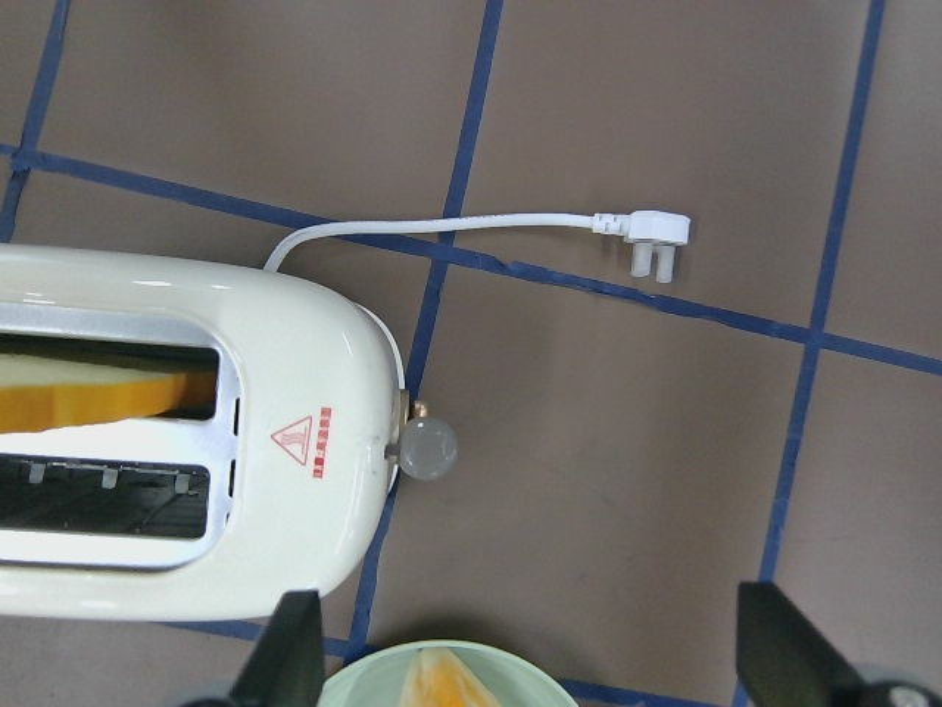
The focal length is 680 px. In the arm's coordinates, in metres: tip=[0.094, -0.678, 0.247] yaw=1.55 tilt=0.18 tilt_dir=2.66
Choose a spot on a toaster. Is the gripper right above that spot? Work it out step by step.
Toaster: pixel (177, 457)
Spot straight below the gripper: (463, 482)
Offset right in the picture ≈ -0.110 m
Offset up in the picture ≈ 0.030 m
Picture right, in the arm's axes = (cos(yaw), sin(yaw)) = (cos(1.55), sin(1.55)) = (0.021, 1.000)
Picture up, in the arm's axes = (-sin(yaw), cos(yaw)) = (-1.000, 0.021)
Move = offset right * picture right + offset up * picture up = -0.110 * (0.021, 1.000) + 0.030 * (-1.000, 0.021) = (-0.032, -0.109) m
New position = tip + move = (0.094, -0.678) + (-0.032, -0.109) = (0.062, -0.787) m
Distance to move = sqrt((-0.032)^2 + (-0.109)^2) = 0.114 m
Lined up (within 0.02 m)? 0.114 >= 0.02, so no
